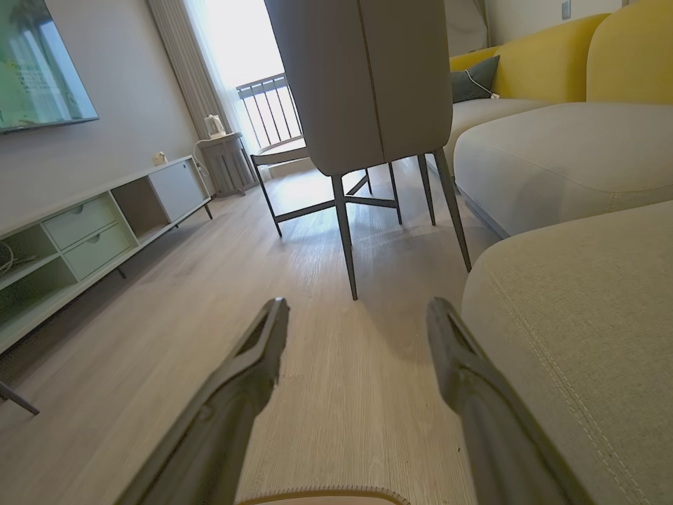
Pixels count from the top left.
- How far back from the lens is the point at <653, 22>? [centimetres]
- roughly 106.7 centimeters
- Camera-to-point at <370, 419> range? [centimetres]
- roughly 69.9 centimeters
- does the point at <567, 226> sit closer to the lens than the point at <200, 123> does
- yep
